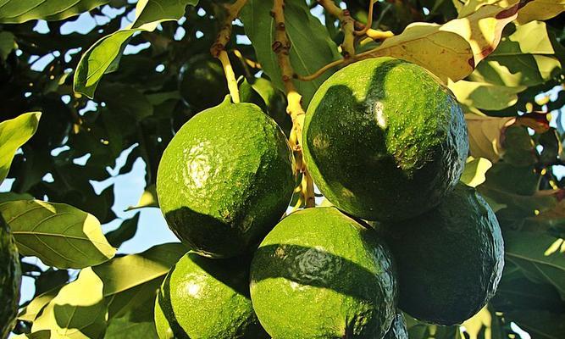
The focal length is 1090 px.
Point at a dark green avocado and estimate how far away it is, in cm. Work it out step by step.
Pixel: (384, 139)
Endpoints: (313, 97), (456, 183)
Size in the image = sqrt((456 - 313)^2 + (183 - 97)^2) = 167 px
True size: about 9.1 cm
Depth = focal length * true size / size in the image = 1090 * 9.1 / 167 = 59.4 cm
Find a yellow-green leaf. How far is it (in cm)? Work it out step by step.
Pixel: (450, 42)
Endpoints: (358, 56), (516, 15)
Size in the image = sqrt((516 - 358)^2 + (56 - 15)^2) = 163 px
True size: about 10.0 cm
Depth = focal length * true size / size in the image = 1090 * 10.0 / 163 = 66.9 cm
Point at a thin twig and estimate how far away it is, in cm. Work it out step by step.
Pixel: (229, 75)
Endpoints: (222, 49), (237, 102)
Size in the image = sqrt((237 - 222)^2 + (102 - 49)^2) = 55 px
True size: about 3.5 cm
Depth = focal length * true size / size in the image = 1090 * 3.5 / 55 = 69.4 cm
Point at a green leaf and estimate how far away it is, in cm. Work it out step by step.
Pixel: (138, 268)
Endpoints: (102, 280), (187, 249)
Size in the image = sqrt((187 - 102)^2 + (280 - 249)^2) = 90 px
True size: about 5.9 cm
Depth = focal length * true size / size in the image = 1090 * 5.9 / 90 = 71.5 cm
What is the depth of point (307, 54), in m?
0.767
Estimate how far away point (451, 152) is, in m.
0.598
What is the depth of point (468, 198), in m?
0.642
